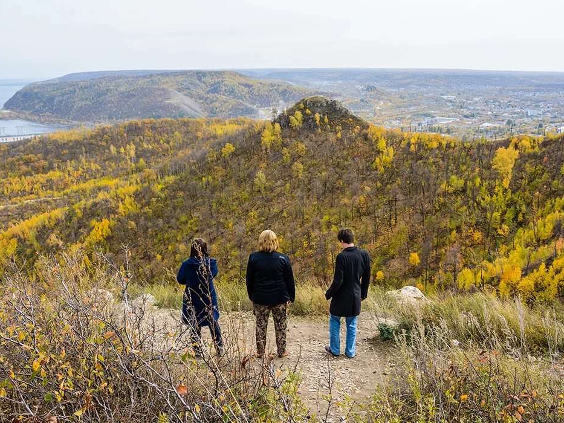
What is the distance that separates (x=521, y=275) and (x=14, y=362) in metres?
16.5

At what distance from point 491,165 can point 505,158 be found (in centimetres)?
112

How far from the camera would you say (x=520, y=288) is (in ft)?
37.7

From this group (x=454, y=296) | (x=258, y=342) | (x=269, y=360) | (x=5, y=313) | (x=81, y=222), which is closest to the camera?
(x=269, y=360)

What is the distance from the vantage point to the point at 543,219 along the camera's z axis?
1897cm

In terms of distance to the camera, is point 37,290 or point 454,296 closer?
point 37,290

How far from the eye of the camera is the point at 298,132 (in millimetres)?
39232

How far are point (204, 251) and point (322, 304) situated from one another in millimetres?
2977

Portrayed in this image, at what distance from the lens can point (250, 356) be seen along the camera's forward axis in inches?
93.4

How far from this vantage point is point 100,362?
2418 mm

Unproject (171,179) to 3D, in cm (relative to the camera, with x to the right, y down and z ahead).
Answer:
(-1656, -488, 4795)

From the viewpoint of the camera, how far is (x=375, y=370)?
3980mm

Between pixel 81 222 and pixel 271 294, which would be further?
pixel 81 222

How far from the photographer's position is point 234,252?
31194 millimetres

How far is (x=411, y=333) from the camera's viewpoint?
4.05 m

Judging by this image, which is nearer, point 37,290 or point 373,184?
point 37,290

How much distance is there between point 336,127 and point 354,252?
35.8 m

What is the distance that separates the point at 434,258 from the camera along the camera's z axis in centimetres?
2137

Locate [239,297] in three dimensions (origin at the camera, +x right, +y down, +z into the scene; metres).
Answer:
(-0.87, 1.75, 6.53)

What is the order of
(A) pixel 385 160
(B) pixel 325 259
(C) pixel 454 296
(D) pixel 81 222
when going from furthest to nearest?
(D) pixel 81 222
(A) pixel 385 160
(B) pixel 325 259
(C) pixel 454 296

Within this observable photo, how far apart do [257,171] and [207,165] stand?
9352mm

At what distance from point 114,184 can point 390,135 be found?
191 ft

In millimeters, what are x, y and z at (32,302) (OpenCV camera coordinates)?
(-2486, 906, 3155)
